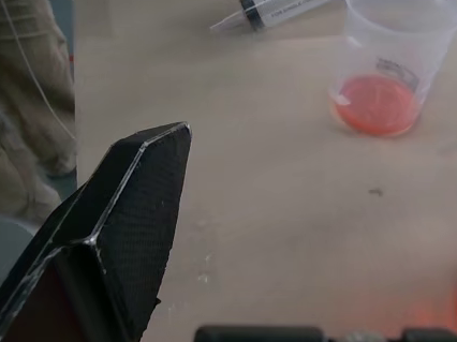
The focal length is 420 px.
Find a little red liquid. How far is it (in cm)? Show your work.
Pixel: (378, 102)
Edges: (337, 95), (418, 115)
Span in the image = √((418 − 337)² + (115 − 95)²) = 83 px
True span ≈ 5.7 cm
Distance = focal length × true span / span in the image = 420 × 5.7 / 83 = 28.8 cm
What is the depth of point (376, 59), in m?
0.277
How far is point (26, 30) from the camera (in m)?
0.809
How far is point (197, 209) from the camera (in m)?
0.245
